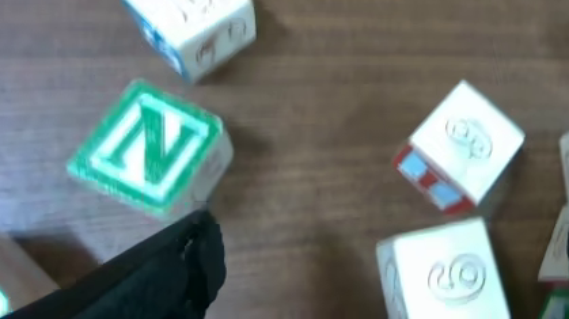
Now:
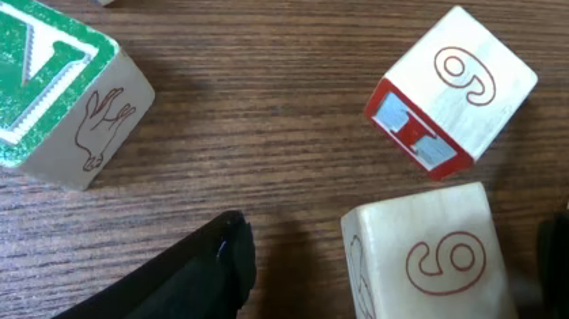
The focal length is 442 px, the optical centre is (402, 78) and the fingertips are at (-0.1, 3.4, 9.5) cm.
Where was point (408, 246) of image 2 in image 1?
[428, 266]
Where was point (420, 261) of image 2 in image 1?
[438, 277]
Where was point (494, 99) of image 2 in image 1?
[492, 155]
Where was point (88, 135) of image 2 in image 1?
[198, 188]
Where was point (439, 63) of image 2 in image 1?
[449, 129]
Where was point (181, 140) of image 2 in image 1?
[254, 188]
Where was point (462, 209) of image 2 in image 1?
[468, 239]
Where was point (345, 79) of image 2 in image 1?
[376, 135]
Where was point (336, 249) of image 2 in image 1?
[372, 268]
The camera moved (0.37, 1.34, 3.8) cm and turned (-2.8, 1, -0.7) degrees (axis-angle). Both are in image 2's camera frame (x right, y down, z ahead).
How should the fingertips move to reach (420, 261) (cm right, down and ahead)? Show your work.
Same point in image 1: (438, 277)
Lens distortion: small
Corrected for the turn = (438, 277) rotated by (2.8, -1, 0.7) degrees = (427, 252)
Parallax in y = 252 - 261 = -9 px, too small to triangulate
Depth: about 8.9 cm
Right of the camera = (x - centre x) * depth / focal length = (420 - 402) * 8.9 / 442 = 0.4 cm
Down from the camera = (y - centre y) * depth / focal length = (261 - 78) * 8.9 / 442 = 3.7 cm
Offset = (right, down, depth) - fingertips = (0.4, 3.7, 8.9) - (-0.1, 3.4, 9.5) = (0.5, 0.3, -0.6) cm
Would the fingertips close on that exact spot? yes
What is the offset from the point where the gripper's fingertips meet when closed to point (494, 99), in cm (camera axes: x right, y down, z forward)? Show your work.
Same point in image 1: (492, 155)
Lens distortion: small
Corrected for the turn = (492, 155) rotated by (2.8, -1, 0.7) degrees = (483, 134)
Parallax in y = 134 - 99 = 35 px
Pixels from centre = 134 - 78 = 56 px
Depth = (focal length * move down - pixels from centre * move ahead) / parallax = (442 * 1.34 - 56 * 3.8) / 35 = (592.28 - 212.8) / 35 = 379.48 / 35 = 10.8 cm
Right of the camera = (x - centre x) * depth / focal length = (494 - 402) * 10.8 / 442 = 2.2 cm
Down from the camera = (y - centre y) * depth / focal length = (99 - 78) * 10.8 / 442 = 0.5 cm
Offset = (right, down, depth) - fingertips = (2.2, 0.5, 10.8) - (-0.1, 3.4, 9.5) = (2.3, -2.9, 1.3) cm
Would the fingertips close on that exact spot? no
